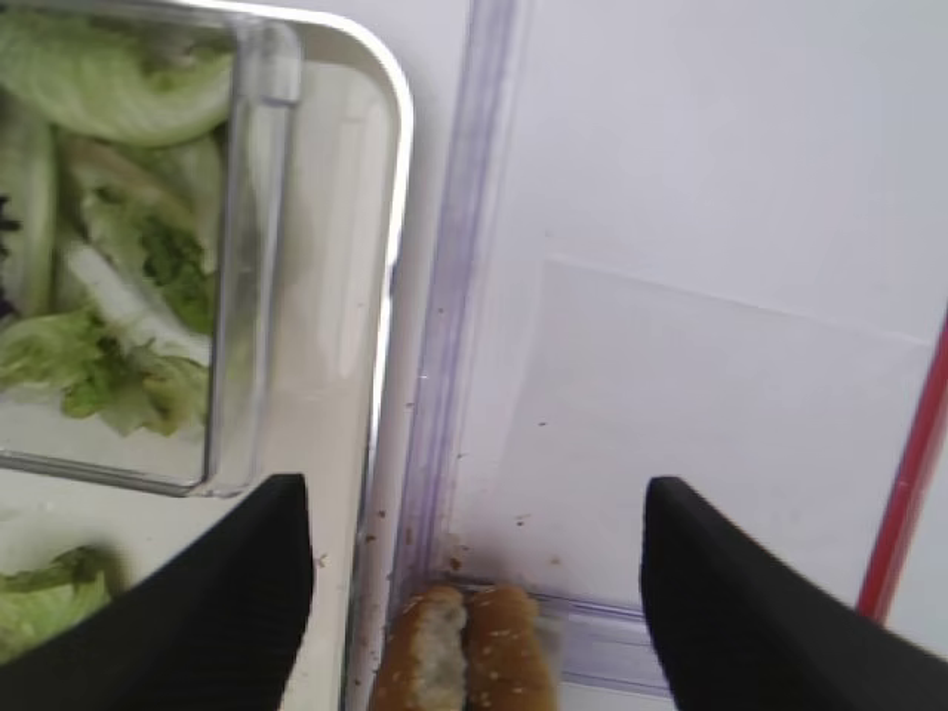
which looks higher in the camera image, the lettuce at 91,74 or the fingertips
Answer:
the lettuce at 91,74
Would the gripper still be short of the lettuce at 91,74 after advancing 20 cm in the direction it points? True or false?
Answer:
false
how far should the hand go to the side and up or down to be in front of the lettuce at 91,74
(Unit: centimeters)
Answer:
11.2 cm left, then 6.6 cm up
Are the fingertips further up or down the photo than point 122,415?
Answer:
down
